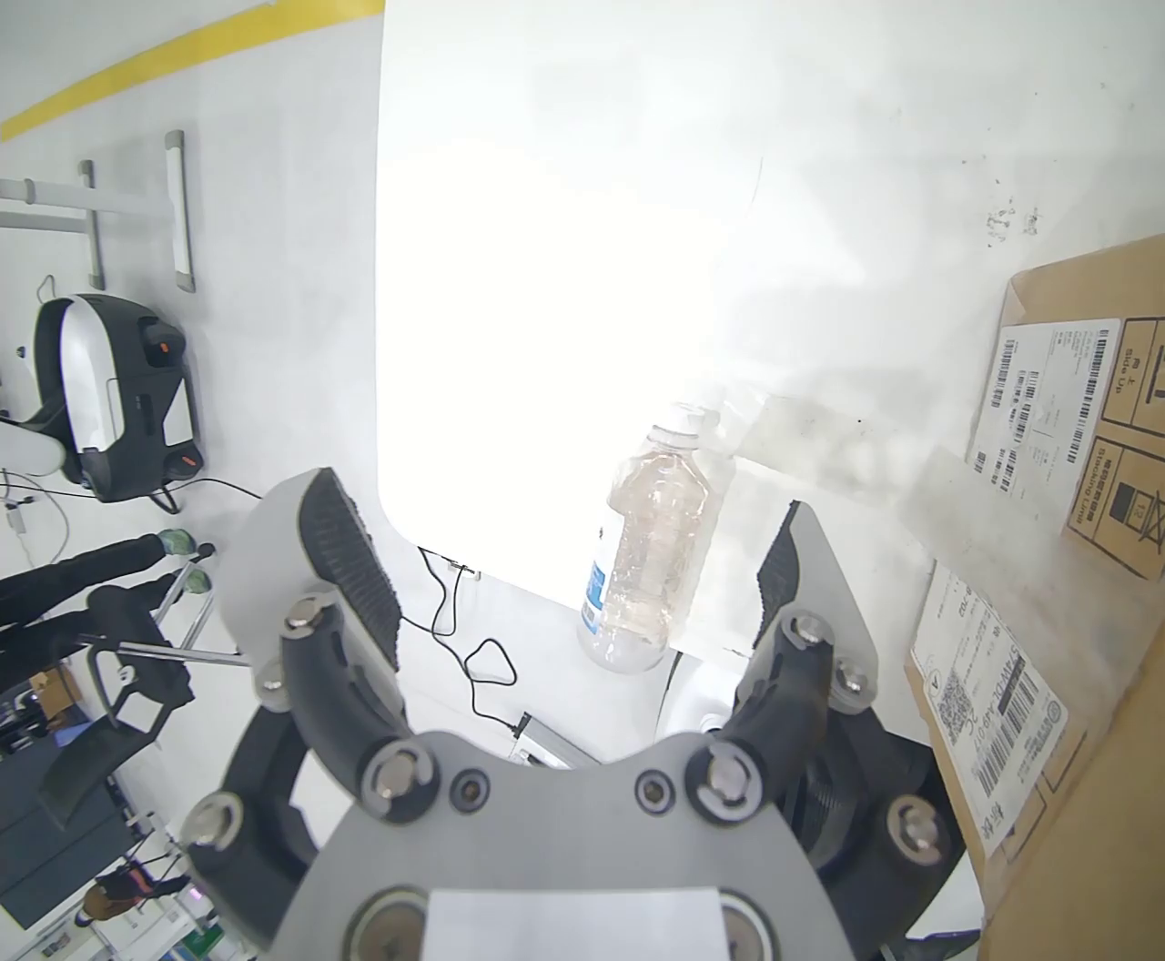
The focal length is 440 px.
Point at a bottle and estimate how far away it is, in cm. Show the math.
Pixel: (657, 505)
Edge pixels: (618, 672), (681, 404)
Size in pixels = √((681 - 618)² + (672 - 404)²) = 275 px
Physical size ≈ 18.4 cm
Depth = focal length · physical size / size in pixels = 440 · 18.4 / 275 = 29.4 cm
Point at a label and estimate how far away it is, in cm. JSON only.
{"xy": [612, 521], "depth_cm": 27.0}
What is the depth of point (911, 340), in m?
0.23
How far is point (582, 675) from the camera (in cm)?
116.4
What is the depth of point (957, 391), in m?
0.23
